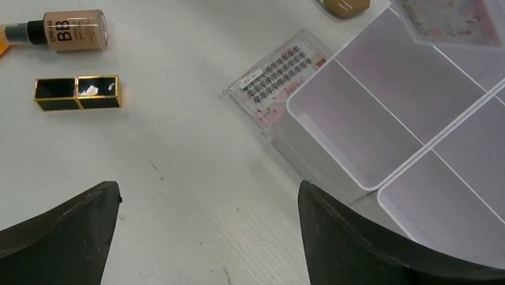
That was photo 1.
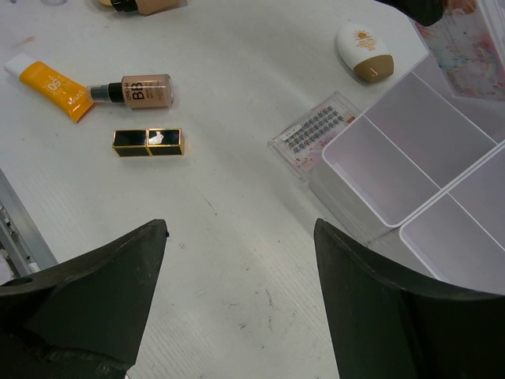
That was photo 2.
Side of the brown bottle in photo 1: left.
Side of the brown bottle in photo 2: left.
